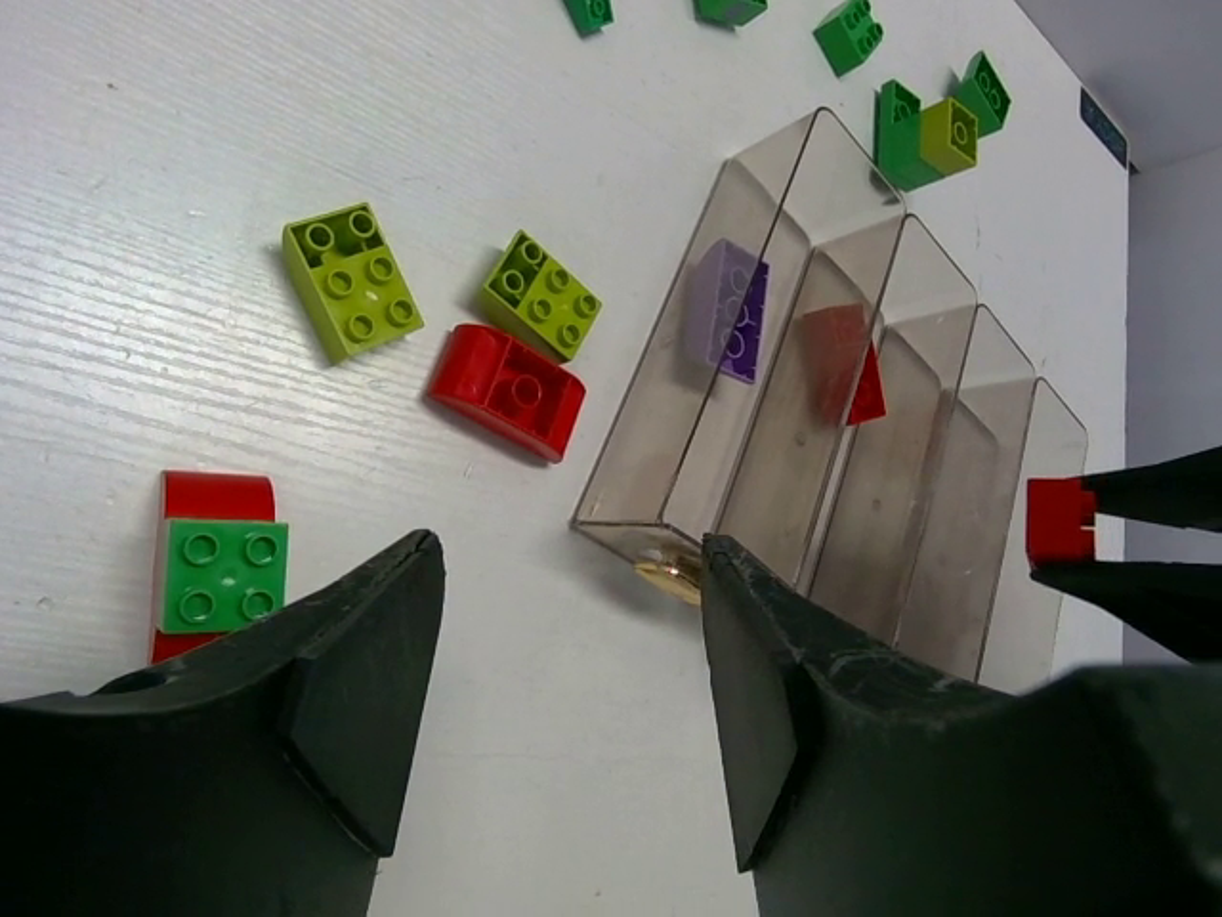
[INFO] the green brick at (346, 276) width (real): 1.3 inches.
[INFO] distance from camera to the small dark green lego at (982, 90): 20.5 inches.
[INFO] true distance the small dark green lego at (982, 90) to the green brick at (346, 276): 19.2 inches.
